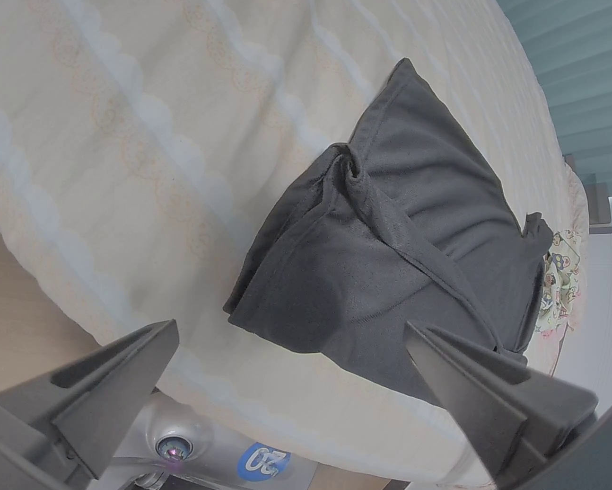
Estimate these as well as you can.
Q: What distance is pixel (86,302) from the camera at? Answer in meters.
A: roughly 0.097 meters
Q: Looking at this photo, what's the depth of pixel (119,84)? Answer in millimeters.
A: roughly 91 millimeters
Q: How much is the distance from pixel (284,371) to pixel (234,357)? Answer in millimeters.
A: roughly 37 millimeters
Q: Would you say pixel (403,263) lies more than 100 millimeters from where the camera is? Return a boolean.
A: true
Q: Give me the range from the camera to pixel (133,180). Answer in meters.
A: roughly 0.103 meters
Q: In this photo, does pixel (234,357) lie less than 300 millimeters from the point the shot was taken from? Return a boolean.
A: true
